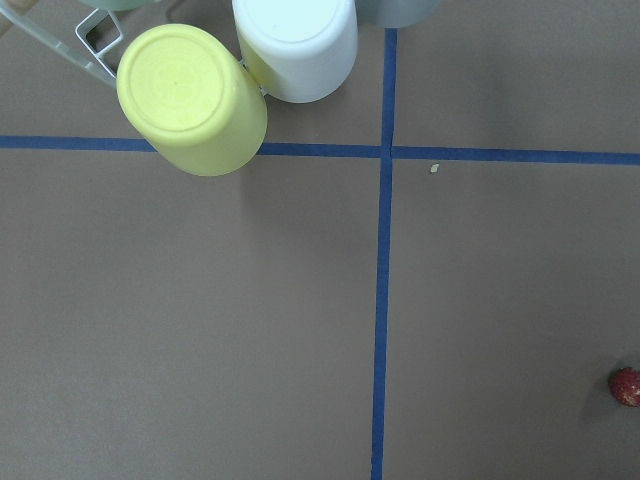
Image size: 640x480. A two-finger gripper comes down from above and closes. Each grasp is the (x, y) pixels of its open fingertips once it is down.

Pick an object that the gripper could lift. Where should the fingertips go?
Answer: [[146, 160], [249, 47]]

